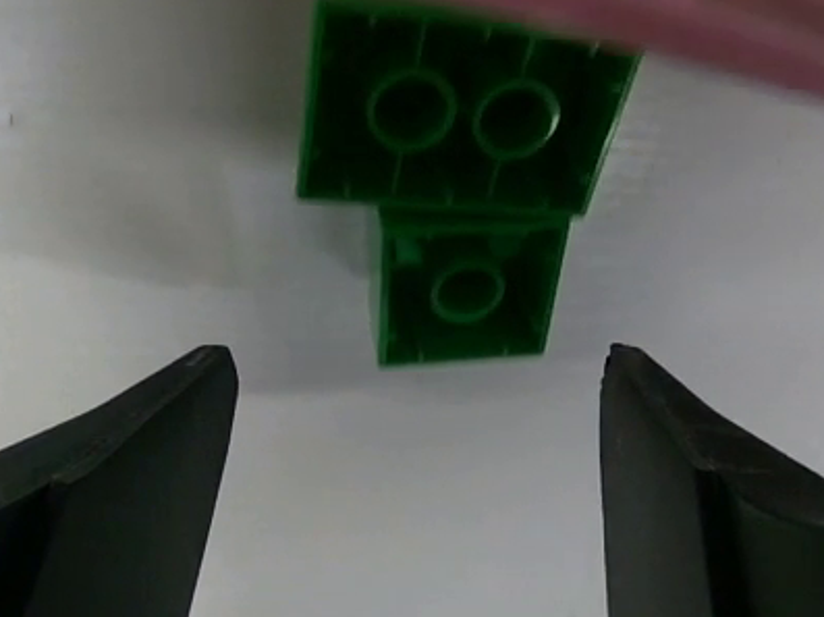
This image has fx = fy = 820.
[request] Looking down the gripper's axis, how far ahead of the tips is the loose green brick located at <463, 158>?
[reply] Around 14 mm.
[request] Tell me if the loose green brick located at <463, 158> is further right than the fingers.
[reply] Yes.
